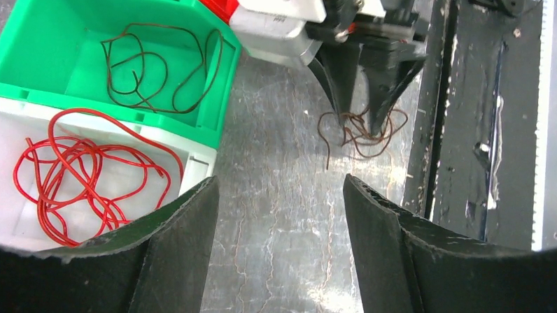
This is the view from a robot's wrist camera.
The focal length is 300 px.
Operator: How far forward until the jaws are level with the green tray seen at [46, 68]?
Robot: Approx. 15.4 cm.
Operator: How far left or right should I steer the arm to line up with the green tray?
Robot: 22.0 cm left.
